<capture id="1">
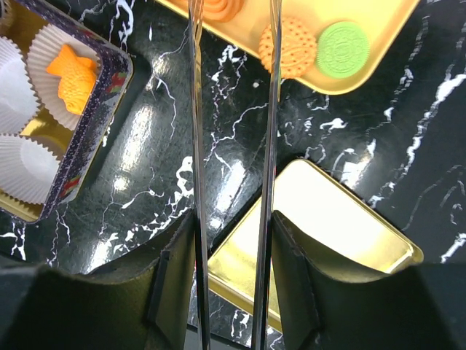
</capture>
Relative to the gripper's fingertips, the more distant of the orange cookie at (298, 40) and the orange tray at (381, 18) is the orange tray.
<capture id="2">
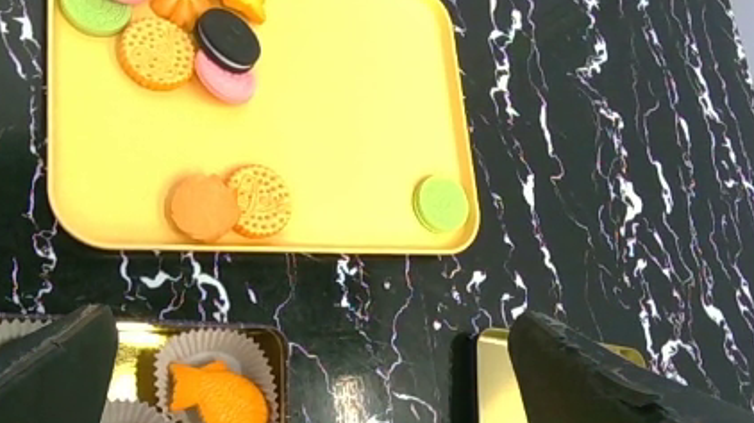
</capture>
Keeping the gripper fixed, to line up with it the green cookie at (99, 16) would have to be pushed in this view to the right.
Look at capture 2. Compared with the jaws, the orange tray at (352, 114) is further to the right in the image.
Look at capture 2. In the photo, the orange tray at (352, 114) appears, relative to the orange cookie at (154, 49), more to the right.
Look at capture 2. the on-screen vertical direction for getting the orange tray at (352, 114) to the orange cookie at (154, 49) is up
